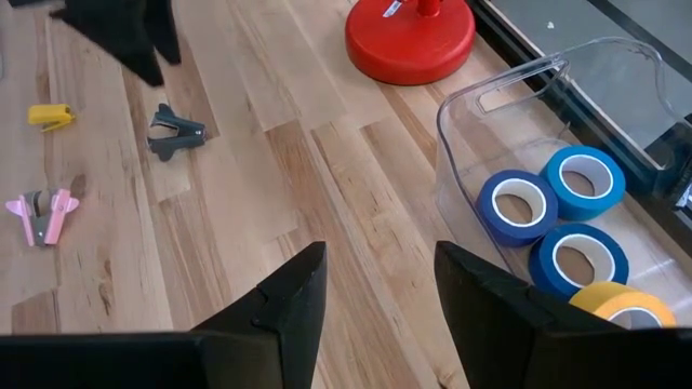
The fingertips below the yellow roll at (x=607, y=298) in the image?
no
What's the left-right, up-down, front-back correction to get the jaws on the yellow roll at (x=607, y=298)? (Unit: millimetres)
right by 154mm, down by 86mm, forward by 90mm
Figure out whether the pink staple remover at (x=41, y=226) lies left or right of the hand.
left
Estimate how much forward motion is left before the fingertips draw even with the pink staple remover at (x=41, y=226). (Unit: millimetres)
199mm
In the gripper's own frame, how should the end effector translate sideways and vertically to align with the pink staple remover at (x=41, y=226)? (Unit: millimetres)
left by 305mm, down by 87mm
